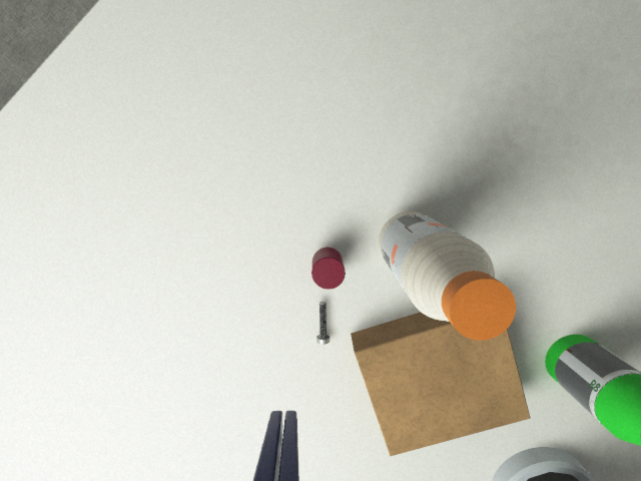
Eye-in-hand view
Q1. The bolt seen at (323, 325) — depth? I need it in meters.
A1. roughly 0.339 m

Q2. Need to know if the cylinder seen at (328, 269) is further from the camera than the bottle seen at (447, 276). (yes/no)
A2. yes

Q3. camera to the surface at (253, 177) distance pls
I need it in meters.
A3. roughly 0.321 m

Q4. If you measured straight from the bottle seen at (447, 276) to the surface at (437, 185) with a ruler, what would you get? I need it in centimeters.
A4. roughly 13.8 cm

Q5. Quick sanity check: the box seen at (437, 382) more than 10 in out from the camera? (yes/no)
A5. yes

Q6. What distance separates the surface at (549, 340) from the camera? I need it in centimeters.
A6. roughly 35.2 cm

